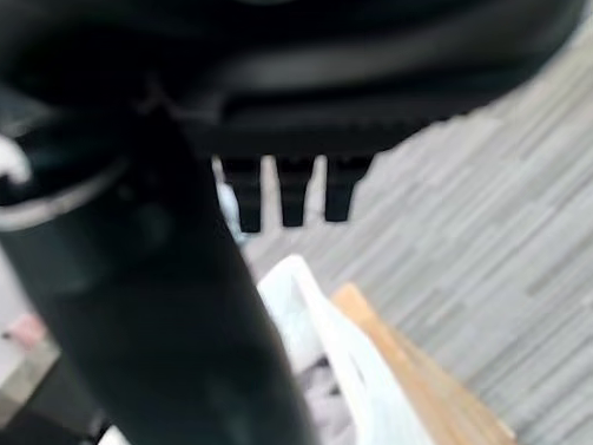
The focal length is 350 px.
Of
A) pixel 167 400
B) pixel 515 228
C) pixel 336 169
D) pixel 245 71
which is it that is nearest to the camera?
pixel 245 71

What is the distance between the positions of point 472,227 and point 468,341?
0.37m

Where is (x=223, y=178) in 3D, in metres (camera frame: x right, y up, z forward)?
(-0.021, 0.013, 0.102)

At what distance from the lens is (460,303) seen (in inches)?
35.68

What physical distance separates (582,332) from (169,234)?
2.721 feet

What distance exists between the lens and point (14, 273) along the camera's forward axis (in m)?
0.07

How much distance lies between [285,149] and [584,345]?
805mm

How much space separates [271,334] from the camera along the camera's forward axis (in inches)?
3.44

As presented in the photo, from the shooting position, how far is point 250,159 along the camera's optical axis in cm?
8.9

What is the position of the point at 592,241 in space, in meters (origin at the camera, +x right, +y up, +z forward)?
(0.617, -0.040, 0.754)

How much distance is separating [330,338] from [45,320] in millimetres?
242

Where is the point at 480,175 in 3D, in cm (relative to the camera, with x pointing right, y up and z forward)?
(60.0, 15.3, 118.0)

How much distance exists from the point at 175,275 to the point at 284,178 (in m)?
0.05

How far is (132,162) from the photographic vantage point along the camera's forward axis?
0.07 meters

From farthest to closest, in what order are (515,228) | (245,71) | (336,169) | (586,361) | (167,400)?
(515,228) → (586,361) → (336,169) → (167,400) → (245,71)

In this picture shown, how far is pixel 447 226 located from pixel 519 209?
0.22 metres

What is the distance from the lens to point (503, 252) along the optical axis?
909mm

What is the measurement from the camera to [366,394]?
23.8 centimetres

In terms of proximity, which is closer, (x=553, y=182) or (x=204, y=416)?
(x=204, y=416)

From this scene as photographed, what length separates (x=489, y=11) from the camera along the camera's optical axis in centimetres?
4.7

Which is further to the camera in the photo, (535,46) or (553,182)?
(553,182)

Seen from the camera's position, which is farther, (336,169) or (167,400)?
(336,169)

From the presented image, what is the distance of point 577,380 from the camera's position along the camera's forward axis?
61.5 centimetres
